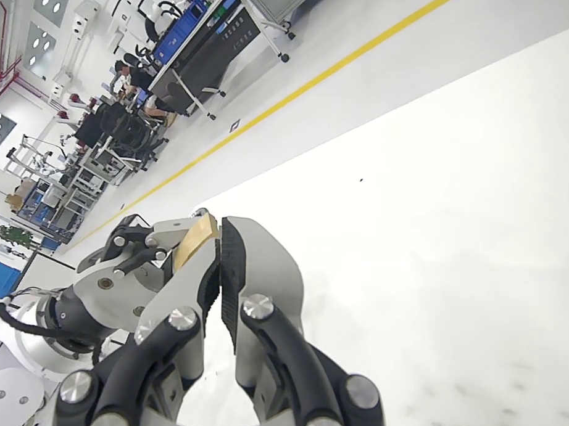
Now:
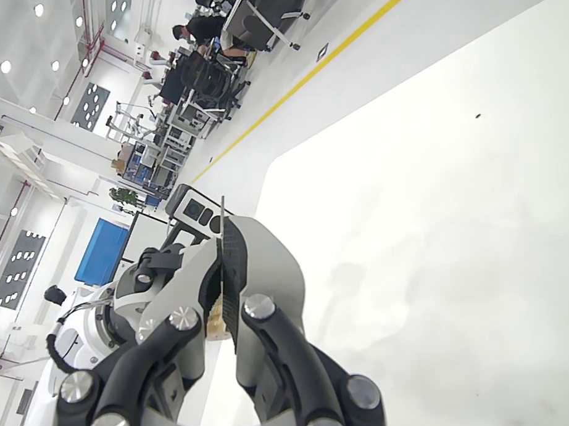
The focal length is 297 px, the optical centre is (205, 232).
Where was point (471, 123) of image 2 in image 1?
[358, 185]
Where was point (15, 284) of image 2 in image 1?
out of view
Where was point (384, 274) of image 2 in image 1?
hidden
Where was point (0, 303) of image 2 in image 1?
out of view
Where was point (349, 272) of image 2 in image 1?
hidden
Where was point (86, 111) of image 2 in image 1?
out of view
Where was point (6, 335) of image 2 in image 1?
out of view
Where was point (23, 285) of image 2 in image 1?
out of view
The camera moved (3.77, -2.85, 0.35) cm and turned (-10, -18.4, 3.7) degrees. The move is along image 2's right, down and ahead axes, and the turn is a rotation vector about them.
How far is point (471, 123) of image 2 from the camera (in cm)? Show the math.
In image 1: (358, 185)
Lens distortion: too large to triangulate
Depth ≈ 28.2 cm
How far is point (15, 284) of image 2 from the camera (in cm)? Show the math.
In image 1: out of view, so can't triangulate
Depth ≈ 691.7 cm
